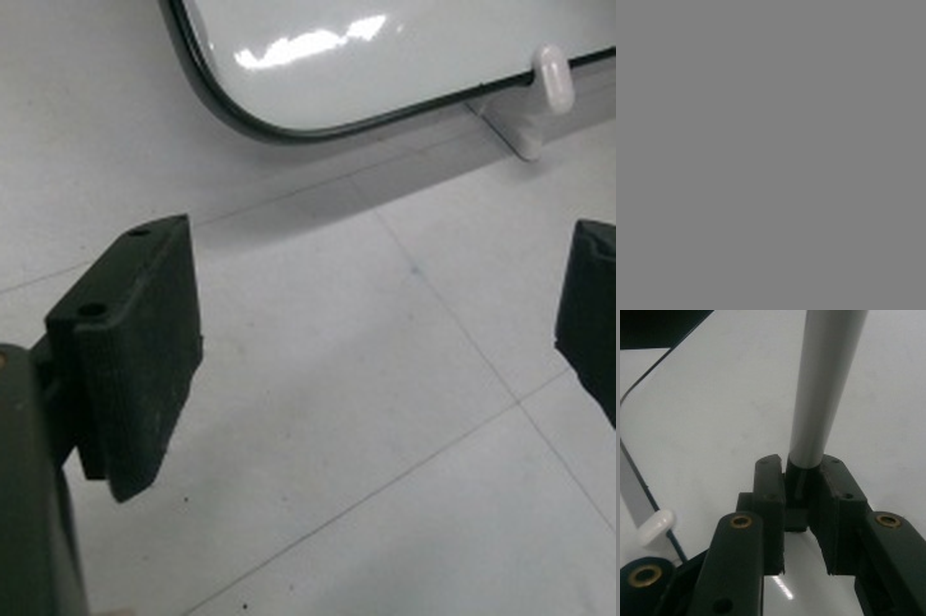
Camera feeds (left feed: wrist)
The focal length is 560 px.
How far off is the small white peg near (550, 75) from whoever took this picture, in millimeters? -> Estimated at 179 mm.
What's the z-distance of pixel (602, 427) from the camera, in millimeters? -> Looks like 153 mm.
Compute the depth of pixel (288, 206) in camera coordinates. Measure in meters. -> It's roughly 0.180 m from the lens.
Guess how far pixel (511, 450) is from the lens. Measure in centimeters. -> 14.7 cm from the camera.
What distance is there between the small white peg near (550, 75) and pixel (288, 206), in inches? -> Roughly 3.8 in in a straight line.
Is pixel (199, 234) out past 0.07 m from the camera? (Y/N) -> Y
